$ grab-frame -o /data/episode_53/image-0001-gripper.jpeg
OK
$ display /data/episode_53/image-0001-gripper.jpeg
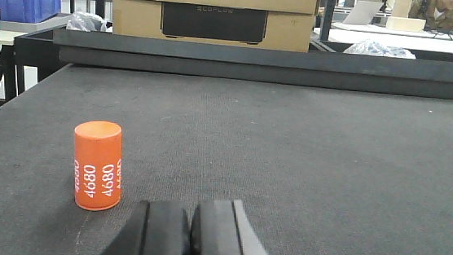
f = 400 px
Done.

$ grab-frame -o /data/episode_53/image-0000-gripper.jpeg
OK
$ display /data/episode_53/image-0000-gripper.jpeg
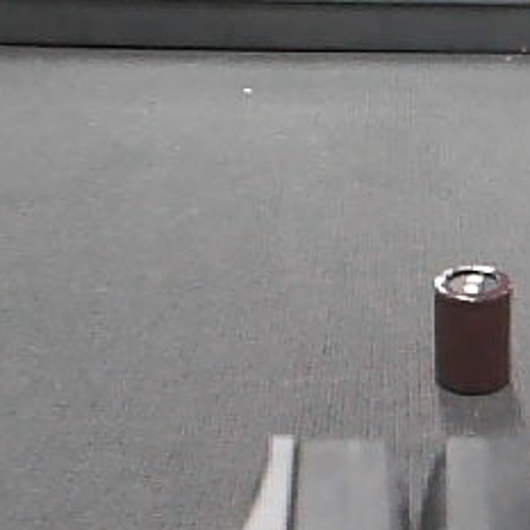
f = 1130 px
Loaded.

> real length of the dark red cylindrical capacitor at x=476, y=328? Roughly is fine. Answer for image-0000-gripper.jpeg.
~0.05 meters.
